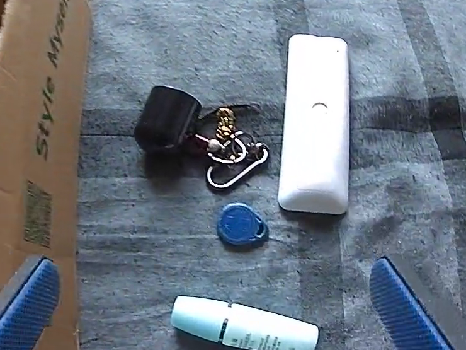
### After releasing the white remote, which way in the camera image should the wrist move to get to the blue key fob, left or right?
Left

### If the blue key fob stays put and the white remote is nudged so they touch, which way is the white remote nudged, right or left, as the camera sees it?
Left

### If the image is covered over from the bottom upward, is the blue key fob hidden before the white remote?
Yes

